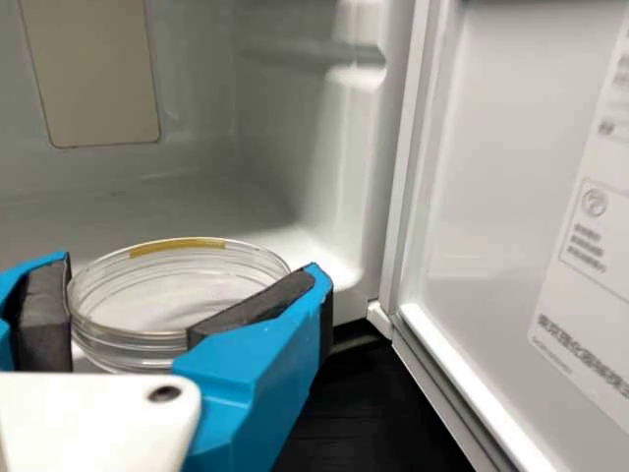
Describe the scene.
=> A gripper with blue fingers and dark pads holds a clear, shallow dish with a strip of yellowish tape on its rim. Behind it is the empty white interior of a box-like appliance. Its door stands open on the right, with a printed label on it.
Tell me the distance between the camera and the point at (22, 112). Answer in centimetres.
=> 42
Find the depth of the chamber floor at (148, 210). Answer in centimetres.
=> 44
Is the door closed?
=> No, it's open.
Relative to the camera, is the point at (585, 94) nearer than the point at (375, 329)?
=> yes
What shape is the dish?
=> Round and shallow.
